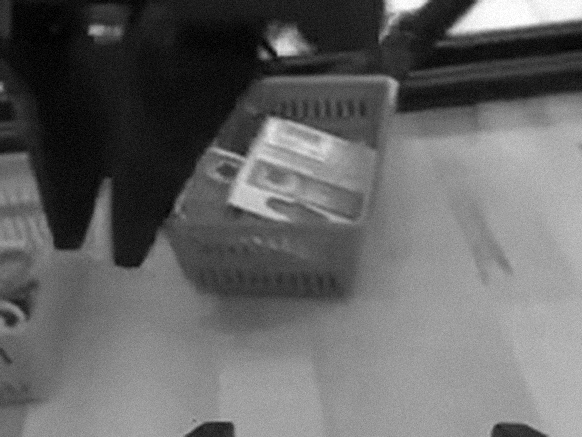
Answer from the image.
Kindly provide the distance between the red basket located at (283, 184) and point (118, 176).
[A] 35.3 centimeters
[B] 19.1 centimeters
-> [B]
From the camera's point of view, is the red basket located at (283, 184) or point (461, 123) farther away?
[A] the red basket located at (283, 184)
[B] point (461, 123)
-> [B]
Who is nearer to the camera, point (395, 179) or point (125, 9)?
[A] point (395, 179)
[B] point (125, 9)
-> [B]
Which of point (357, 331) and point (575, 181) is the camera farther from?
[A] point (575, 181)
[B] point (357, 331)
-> [A]
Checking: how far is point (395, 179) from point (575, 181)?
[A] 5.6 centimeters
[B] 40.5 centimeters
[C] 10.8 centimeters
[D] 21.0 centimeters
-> [C]
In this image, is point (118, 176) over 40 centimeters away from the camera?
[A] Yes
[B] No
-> [B]
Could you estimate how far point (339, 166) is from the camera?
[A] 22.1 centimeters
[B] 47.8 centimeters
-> [B]
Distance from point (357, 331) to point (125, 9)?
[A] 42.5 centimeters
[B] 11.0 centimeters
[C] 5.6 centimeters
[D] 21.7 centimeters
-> [D]
